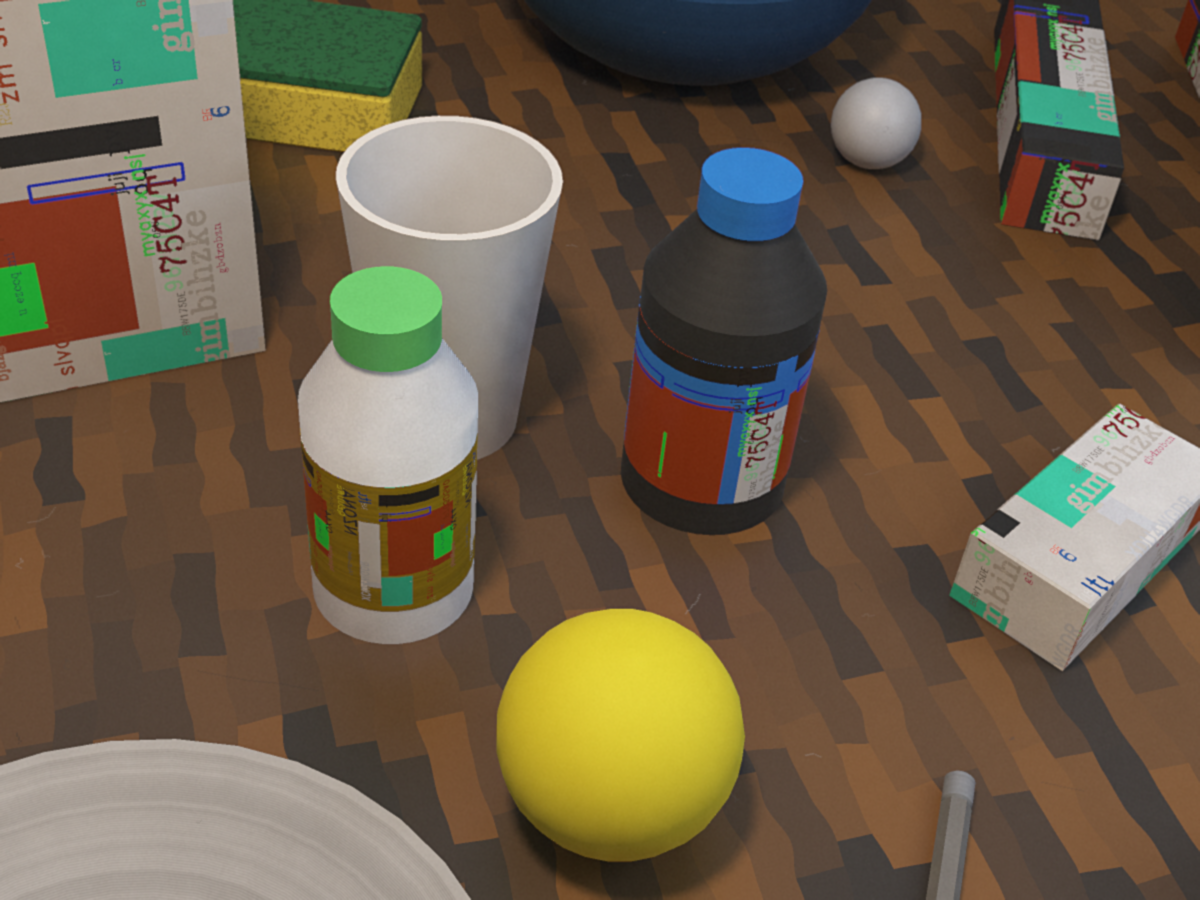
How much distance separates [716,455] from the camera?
19.35 inches

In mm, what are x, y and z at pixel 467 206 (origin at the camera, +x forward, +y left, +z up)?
(524, 45, 83)

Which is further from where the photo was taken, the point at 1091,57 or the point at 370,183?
the point at 1091,57

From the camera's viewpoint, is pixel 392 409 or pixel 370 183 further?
pixel 370 183

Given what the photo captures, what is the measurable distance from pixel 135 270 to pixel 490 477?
0.140 m

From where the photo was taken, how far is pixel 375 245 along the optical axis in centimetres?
46.7

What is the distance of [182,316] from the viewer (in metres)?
0.544

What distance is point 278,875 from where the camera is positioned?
1.308 feet

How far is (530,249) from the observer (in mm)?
475

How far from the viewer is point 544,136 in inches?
27.35

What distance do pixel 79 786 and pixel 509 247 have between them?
0.196 m

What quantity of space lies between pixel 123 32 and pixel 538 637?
22.5 cm

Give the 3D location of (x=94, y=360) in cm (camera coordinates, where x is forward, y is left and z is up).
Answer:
(54.1, 17.9, 3.2)

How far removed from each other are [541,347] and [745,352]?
0.138m

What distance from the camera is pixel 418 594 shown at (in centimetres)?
45.9

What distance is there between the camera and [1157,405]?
0.585 m

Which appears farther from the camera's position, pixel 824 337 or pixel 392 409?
pixel 824 337
